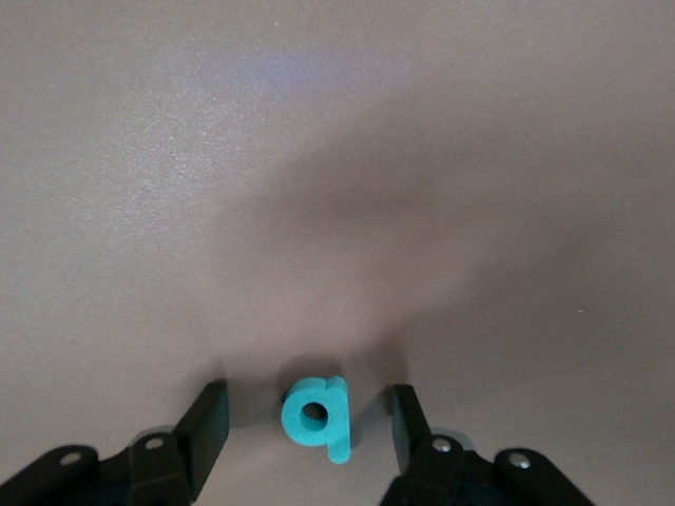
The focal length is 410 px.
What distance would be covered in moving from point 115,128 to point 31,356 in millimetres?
93

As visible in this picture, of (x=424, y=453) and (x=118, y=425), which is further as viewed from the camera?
(x=118, y=425)

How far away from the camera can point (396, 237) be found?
145 millimetres

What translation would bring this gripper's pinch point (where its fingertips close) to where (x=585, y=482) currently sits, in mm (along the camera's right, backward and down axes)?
(111, -1, 33)

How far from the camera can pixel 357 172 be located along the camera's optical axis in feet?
0.460

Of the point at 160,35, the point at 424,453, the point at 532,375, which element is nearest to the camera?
the point at 424,453

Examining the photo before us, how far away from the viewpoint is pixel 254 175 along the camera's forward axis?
14.1 cm

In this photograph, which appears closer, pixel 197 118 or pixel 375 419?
pixel 197 118

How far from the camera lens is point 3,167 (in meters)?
0.140

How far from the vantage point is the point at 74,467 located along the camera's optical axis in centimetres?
10.1

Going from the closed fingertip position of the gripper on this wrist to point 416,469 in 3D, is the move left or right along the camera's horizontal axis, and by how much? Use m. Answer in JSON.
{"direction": "right", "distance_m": 0.030}

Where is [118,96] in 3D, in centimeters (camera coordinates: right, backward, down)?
(-7.4, -13.5, -5.3)

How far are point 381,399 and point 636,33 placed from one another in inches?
6.03

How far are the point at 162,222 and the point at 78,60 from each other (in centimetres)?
5.9

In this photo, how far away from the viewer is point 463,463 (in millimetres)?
106

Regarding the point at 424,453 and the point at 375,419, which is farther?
the point at 375,419

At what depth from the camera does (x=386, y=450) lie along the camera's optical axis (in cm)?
16.1

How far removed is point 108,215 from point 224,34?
7.4 cm

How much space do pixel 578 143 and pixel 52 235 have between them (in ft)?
0.614

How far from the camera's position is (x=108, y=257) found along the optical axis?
5.74 inches

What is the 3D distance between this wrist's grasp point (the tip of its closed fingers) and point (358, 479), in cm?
3.6

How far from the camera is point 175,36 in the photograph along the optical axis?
0.432 ft

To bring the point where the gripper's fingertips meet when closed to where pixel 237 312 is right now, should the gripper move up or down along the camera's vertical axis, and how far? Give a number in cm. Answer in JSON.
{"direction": "up", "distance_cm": 3.8}

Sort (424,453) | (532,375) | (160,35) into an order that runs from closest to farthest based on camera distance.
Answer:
1. (424,453)
2. (160,35)
3. (532,375)

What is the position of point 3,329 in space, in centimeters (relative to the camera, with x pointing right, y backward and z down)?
(-12.6, -15.1, 2.8)

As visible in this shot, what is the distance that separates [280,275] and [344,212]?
1.28 inches

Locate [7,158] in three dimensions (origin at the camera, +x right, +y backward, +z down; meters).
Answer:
(-0.114, -0.139, -0.033)
